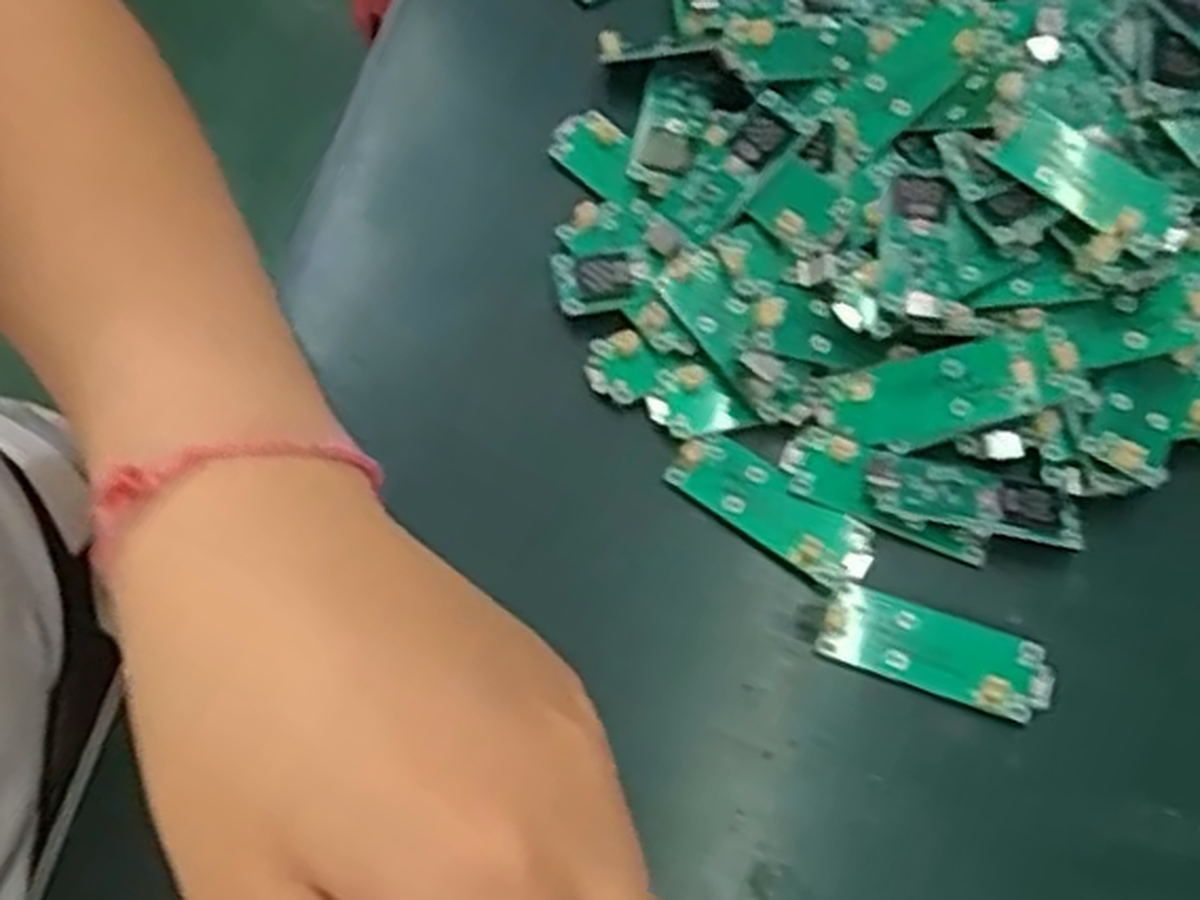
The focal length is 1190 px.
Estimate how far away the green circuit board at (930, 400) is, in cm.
28.7
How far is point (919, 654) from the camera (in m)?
0.269
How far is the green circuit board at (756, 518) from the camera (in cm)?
28.6
